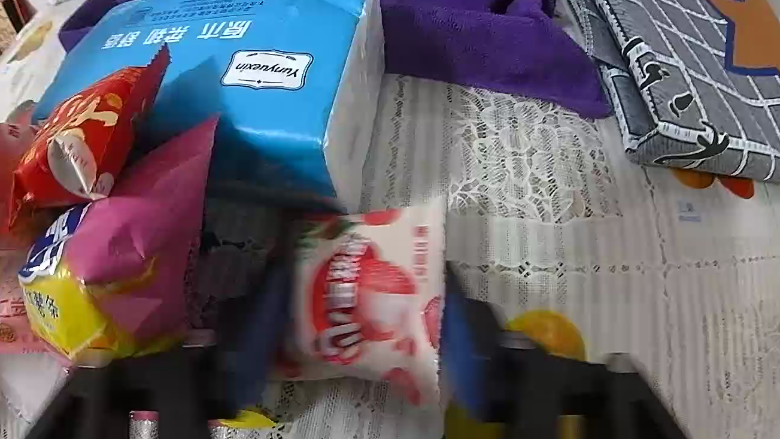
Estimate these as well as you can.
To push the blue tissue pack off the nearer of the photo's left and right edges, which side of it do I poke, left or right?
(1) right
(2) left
(1) right

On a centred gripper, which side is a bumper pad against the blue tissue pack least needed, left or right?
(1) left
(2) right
(2) right

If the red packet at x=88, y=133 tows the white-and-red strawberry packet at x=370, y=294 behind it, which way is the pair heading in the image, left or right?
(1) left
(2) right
(1) left

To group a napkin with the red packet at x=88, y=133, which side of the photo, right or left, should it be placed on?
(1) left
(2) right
(1) left

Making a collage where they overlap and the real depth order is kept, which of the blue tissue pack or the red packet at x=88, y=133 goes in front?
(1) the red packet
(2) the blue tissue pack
(1) the red packet

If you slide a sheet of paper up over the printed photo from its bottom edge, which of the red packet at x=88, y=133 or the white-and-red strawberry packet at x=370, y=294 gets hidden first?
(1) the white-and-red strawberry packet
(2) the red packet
(1) the white-and-red strawberry packet

